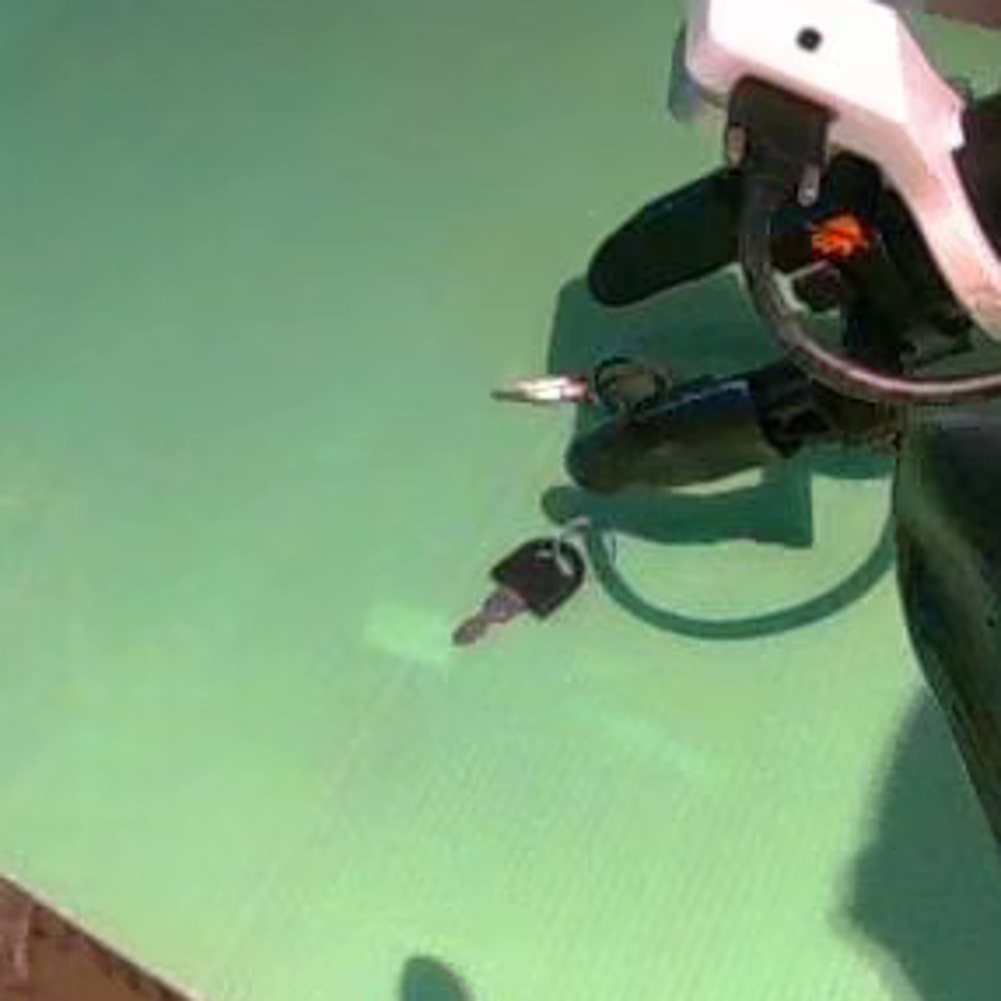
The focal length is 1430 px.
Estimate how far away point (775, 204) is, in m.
0.30
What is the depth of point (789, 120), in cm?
29.7
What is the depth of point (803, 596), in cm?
38.1
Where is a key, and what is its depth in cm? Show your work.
Position in the image: (544, 572)
Edges: (452, 635), (580, 549)
Size in the image = √((580 − 452)² + (635 − 549)²) = 154 px
True size ≈ 4.3 cm
Distance from the camera = focal length × true size / size in the image = 1430 × 4.3 / 154 = 39.9 cm
